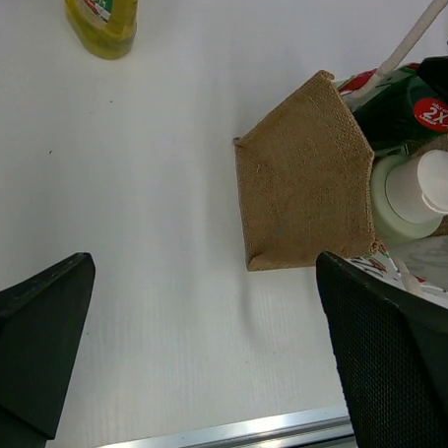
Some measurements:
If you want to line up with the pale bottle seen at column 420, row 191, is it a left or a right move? right
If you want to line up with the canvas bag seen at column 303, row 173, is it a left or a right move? right
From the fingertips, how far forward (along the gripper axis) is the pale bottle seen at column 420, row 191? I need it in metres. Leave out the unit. 0.103
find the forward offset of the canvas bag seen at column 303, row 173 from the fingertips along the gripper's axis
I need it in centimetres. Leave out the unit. 13.9
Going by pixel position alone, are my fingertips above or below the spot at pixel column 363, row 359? above
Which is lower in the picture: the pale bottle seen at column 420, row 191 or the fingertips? the fingertips
